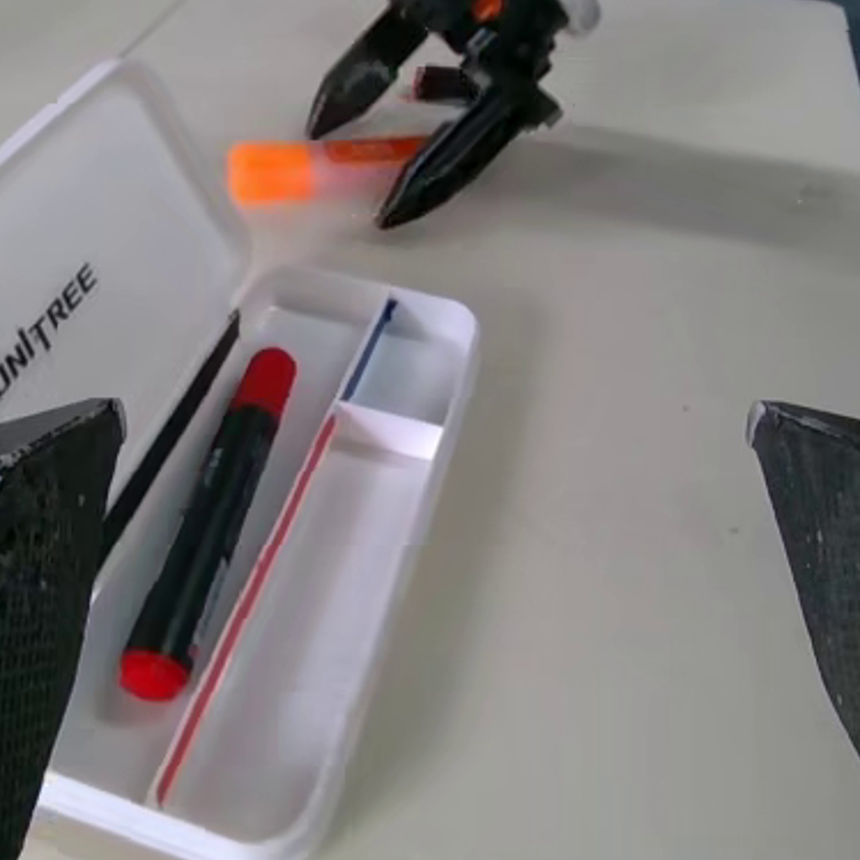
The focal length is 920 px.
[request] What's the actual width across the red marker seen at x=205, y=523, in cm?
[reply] 1.6
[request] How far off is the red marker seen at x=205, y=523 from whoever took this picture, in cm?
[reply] 25.7
